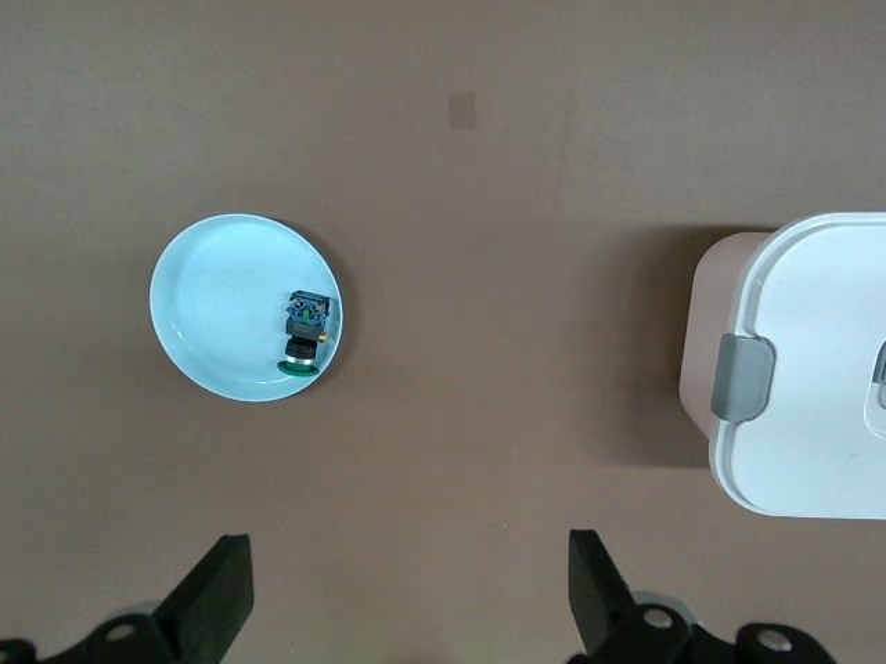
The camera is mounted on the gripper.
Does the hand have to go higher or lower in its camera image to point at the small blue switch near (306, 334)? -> up
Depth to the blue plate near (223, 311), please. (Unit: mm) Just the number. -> 532
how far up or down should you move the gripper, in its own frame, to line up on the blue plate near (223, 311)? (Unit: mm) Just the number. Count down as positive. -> -56
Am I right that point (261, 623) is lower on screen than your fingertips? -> Yes
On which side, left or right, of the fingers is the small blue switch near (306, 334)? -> left
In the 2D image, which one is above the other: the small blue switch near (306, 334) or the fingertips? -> The small blue switch near (306, 334)
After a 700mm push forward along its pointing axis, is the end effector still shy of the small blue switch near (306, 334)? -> No
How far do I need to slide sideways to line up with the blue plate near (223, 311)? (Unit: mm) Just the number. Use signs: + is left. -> +213
